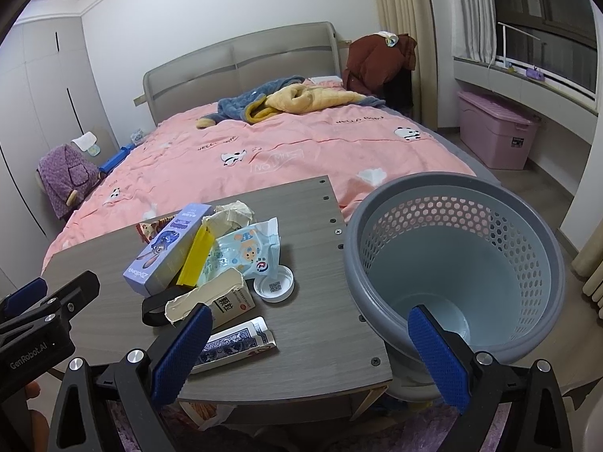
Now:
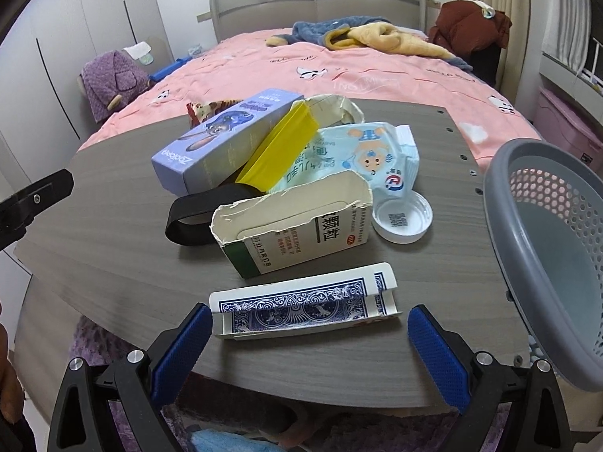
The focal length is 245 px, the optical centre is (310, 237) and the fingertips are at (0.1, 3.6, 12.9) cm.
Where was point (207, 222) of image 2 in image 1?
[163, 311]
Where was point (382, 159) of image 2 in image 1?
[255, 251]
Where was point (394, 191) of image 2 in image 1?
[263, 272]
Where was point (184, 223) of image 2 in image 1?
[152, 313]
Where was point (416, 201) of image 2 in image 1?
[286, 271]
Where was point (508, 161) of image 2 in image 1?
[363, 217]
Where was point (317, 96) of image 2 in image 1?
[216, 212]
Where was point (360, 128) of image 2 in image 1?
[240, 232]
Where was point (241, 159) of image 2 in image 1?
[177, 266]
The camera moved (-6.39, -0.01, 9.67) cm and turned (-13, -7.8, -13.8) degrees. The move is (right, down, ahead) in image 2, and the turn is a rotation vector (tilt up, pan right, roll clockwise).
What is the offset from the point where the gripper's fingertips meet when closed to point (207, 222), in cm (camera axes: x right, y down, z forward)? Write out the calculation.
In image 1: (163, 311)
Lens distortion: too large to triangulate
Depth by eye: about 14.0 cm
Right of the camera: about -6.3 cm
Down from the camera: about -0.9 cm
Offset = (right, down, depth) - fingertips = (-6.3, -0.9, 14.0) - (0.1, 3.6, 12.9) = (-6.4, -4.5, 1.1) cm
Would closing now pinch that exact spot? no
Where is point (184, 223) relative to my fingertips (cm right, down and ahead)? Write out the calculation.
In image 1: (152, 313)
Lens distortion: too large to triangulate
Depth by eye: about 13.8 cm
Right of the camera: about -7.9 cm
Down from the camera: about -0.9 cm
Offset = (right, down, depth) - fingertips = (-7.9, -0.9, 13.8) - (0.1, 3.6, 12.9) = (-8.0, -4.5, 0.9) cm
Would closing now pinch that exact spot? no
